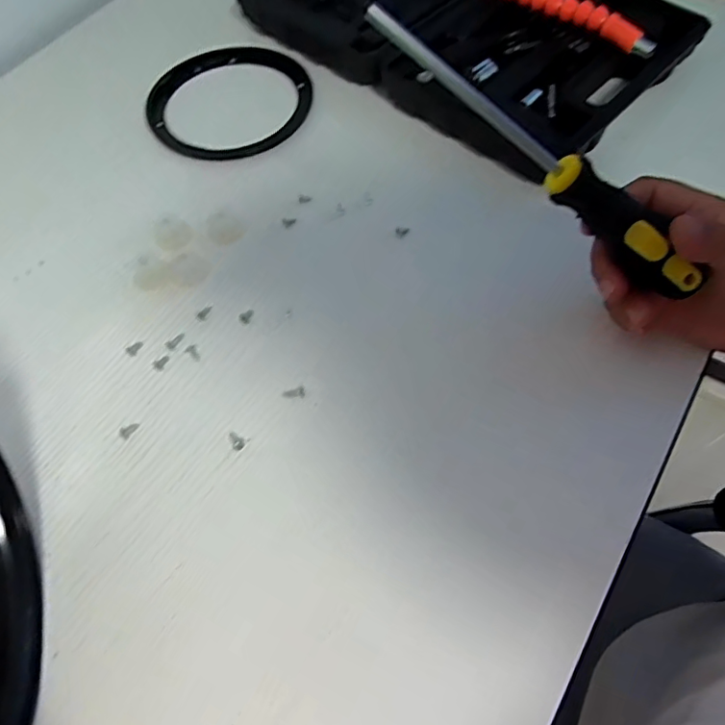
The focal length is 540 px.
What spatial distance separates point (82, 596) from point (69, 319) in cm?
17.4

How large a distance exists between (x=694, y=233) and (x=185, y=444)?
27.9 centimetres

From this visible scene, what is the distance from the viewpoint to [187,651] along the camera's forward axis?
25.5cm

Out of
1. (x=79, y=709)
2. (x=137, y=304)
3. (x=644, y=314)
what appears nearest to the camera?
(x=79, y=709)

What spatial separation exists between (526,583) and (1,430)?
308 millimetres

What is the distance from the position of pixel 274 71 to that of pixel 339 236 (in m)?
0.188

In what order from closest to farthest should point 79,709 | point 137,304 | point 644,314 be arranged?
point 79,709 < point 644,314 < point 137,304

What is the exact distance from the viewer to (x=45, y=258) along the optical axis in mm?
374

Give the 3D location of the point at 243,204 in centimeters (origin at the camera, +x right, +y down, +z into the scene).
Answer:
(-8.4, -11.2, 38.8)

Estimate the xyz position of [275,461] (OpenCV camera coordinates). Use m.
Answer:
(-0.049, 0.055, 0.297)

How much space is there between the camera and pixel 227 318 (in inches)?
13.43

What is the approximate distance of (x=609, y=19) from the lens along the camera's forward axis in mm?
403

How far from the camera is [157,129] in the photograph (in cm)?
44.1

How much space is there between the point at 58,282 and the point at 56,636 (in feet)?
0.731

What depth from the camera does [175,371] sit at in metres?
0.324

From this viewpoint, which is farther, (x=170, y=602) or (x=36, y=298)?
(x=36, y=298)

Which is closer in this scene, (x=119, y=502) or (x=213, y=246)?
(x=119, y=502)

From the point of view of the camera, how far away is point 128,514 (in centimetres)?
28.1

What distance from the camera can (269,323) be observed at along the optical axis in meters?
0.340

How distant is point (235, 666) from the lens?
0.848ft

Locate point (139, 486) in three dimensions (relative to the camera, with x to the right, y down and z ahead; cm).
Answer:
(-12.0, 6.7, 28.8)

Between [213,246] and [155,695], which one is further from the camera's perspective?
[213,246]
